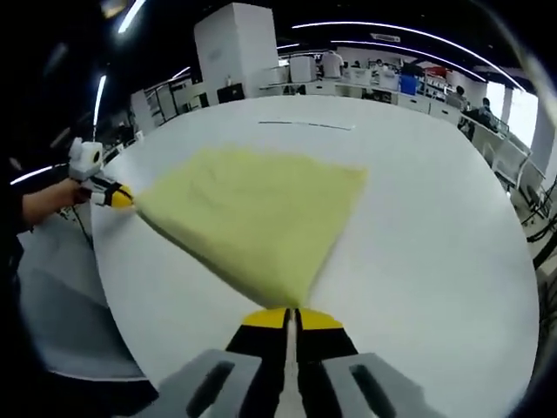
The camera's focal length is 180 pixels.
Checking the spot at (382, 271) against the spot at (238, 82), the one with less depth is the spot at (382, 271).
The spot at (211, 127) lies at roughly 59.6 cm from the camera.
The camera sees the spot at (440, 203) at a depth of 19.1 cm.
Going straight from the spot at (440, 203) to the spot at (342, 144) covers 21.9 cm.
